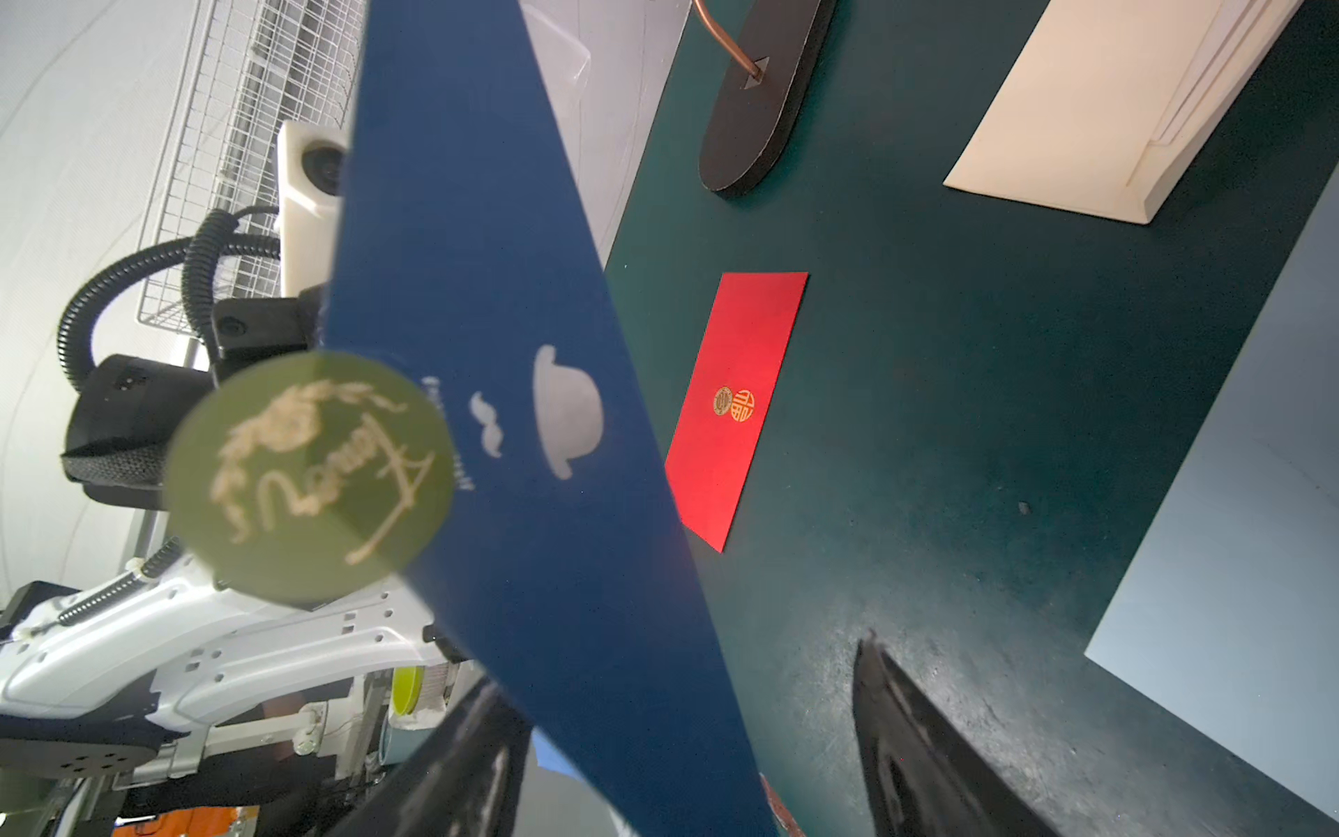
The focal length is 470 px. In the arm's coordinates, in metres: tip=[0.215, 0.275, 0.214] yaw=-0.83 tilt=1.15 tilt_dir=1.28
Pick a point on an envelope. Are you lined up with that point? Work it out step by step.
Envelope: at (1062, 146)
Where the gripper would land if it went straight down: (1018, 664)
Offset right in the image ≈ 0.083 m
Offset up in the image ≈ 0.232 m
Image right, in the arm's axes = (cos(yaw), sin(yaw)) = (cos(-0.83), sin(-0.83)) = (0.675, -0.738)
Image up, in the arm's axes = (-sin(yaw), cos(yaw)) = (0.738, 0.675)
Move = offset right × image right + offset up × image up = 0.083 × (0.675, -0.738) + 0.232 × (0.738, 0.675) = (0.227, 0.095) m
Goal = tip + move = (0.215, 0.275) + (0.227, 0.095) = (0.442, 0.370) m
Length of the move = √(0.227² + 0.095²) = 0.246 m
Lined up (within 0.02 m)? 0.246 ≥ 0.02, so no
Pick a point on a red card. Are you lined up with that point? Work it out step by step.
Red card: at (750, 323)
Where the gripper would land if it went straight down: (1018, 664)
Offset right in the image ≈ -0.135 m
Offset up in the image ≈ 0.240 m
Image right, in the arm's axes = (cos(yaw), sin(yaw)) = (cos(-0.83), sin(-0.83)) = (0.675, -0.738)
Image up, in the arm's axes = (-sin(yaw), cos(yaw)) = (0.738, 0.675)
Move = offset right × image right + offset up × image up = -0.135 × (0.675, -0.738) + 0.240 × (0.738, 0.675) = (0.086, 0.262) m
Goal = tip + move = (0.215, 0.275) + (0.086, 0.262) = (0.301, 0.537) m
Length of the move = √(0.086² + 0.262²) = 0.276 m
Lined up (within 0.02 m)? 0.276 ≥ 0.02, so no
